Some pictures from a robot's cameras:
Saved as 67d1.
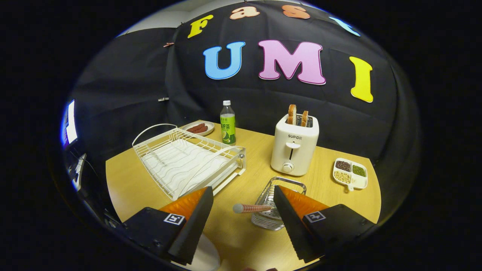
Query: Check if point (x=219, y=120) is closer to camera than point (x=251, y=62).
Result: no
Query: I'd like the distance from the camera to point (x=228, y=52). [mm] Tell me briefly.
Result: 548 mm.
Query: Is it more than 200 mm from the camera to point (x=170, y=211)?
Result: no
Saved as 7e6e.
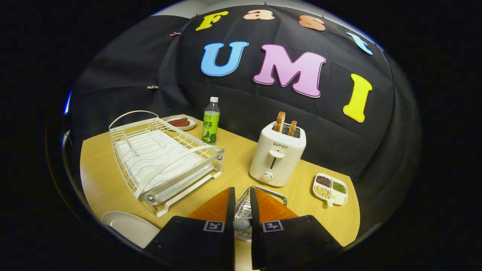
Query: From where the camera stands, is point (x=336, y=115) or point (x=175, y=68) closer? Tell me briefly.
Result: Point (x=336, y=115), it seems.
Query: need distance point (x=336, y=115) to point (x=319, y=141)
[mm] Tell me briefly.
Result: ~186 mm
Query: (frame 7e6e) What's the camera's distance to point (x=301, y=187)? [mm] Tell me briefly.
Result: Roughly 356 mm from the viewpoint.
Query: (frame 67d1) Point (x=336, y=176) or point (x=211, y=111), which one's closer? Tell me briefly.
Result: point (x=336, y=176)
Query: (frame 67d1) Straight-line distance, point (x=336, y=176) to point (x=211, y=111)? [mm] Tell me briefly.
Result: About 829 mm, straight-line.
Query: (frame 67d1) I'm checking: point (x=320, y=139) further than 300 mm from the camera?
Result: yes
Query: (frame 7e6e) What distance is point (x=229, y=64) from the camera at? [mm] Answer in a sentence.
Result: Point (x=229, y=64) sits about 566 mm away.
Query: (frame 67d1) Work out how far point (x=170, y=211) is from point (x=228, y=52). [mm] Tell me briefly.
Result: Around 822 mm, point to point.
